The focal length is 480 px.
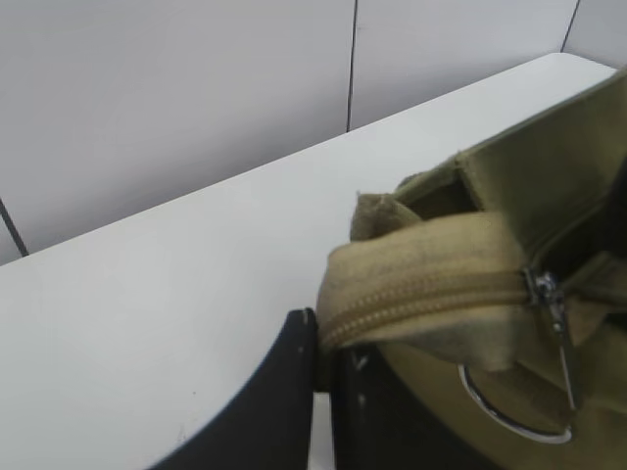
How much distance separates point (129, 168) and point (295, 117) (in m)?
0.189

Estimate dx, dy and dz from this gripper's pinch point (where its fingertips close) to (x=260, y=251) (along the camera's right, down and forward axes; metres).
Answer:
(-0.046, -0.006, 0.270)

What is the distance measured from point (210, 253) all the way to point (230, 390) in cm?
12.4

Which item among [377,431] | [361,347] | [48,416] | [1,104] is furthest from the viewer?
[1,104]

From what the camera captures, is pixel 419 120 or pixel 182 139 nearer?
pixel 182 139

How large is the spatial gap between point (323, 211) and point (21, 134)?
0.247 metres

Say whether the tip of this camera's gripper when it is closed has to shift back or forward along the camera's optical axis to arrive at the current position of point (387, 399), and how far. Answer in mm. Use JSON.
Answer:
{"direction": "back", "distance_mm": 41}

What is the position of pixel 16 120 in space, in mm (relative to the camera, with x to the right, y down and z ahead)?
(-223, -74, 365)

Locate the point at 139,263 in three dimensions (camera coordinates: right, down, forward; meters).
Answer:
(-0.136, 0.035, 0.378)

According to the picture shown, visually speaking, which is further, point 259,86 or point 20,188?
point 259,86

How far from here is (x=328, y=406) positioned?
29.1 cm

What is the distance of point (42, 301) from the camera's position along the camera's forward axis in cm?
34.9

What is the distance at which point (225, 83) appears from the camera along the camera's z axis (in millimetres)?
463

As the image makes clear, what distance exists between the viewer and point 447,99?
60.9cm

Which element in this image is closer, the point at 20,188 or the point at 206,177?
the point at 20,188

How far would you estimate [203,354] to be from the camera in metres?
0.316

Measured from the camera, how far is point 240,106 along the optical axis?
0.487m

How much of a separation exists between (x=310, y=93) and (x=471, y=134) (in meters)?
0.186

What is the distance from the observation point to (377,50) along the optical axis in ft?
1.867

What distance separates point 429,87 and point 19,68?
496 millimetres

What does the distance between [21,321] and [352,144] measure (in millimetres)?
341

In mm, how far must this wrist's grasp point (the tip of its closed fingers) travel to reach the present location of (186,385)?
209

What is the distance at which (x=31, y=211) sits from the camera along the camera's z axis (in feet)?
1.342

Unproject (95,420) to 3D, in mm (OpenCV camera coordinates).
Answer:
(-126, 117, 282)

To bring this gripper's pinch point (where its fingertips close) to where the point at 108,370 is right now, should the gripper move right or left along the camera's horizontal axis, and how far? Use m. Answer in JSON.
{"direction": "left", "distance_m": 0.132}

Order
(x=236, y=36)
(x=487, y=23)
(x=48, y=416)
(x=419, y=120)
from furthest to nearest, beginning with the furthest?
(x=487, y=23)
(x=419, y=120)
(x=236, y=36)
(x=48, y=416)

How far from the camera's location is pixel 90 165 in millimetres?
422
